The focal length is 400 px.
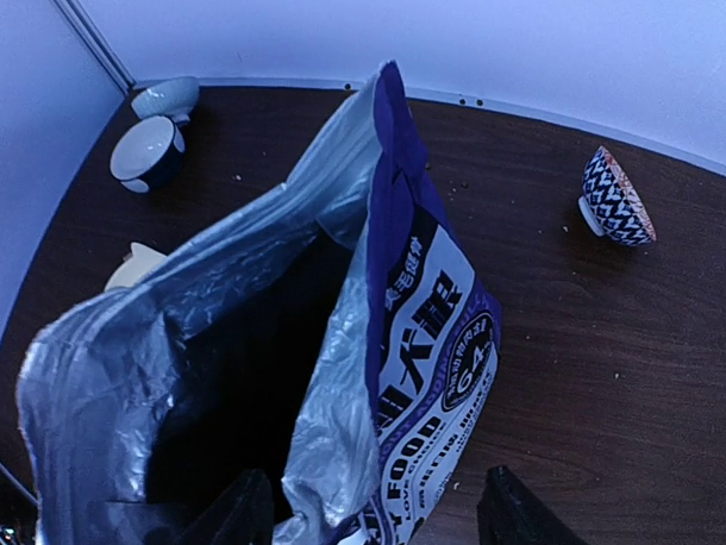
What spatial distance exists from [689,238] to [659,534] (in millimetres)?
349

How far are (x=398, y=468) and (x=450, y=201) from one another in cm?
32.2

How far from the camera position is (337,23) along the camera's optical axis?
1.551ft

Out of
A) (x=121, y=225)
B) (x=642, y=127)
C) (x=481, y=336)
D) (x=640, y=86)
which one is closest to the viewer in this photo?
(x=481, y=336)

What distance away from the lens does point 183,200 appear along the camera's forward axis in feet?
1.68

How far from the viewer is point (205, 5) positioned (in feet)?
1.58

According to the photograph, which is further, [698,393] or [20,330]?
[20,330]

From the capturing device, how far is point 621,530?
286 mm

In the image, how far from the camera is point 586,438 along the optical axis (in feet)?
1.09

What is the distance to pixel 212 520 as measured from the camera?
67 mm

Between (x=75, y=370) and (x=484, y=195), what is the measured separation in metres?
0.43

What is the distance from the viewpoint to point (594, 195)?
0.35 meters

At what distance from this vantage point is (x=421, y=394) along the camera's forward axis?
0.18 meters

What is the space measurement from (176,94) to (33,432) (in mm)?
548

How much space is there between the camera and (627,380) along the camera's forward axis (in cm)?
34.4

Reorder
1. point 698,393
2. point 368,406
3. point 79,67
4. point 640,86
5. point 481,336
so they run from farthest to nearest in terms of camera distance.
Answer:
point 79,67 → point 640,86 → point 698,393 → point 481,336 → point 368,406

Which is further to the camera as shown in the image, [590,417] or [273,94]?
[273,94]

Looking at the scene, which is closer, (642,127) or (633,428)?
(633,428)

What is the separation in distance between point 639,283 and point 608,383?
0.400 ft

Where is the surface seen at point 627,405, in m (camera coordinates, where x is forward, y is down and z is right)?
(0.335, 0.135, 0.269)

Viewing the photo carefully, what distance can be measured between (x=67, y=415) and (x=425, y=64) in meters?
0.55

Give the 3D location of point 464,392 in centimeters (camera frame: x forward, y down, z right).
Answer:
(23.0, 7.2, 6.1)

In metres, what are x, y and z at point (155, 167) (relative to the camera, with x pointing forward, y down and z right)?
(0.470, -0.138, -0.272)
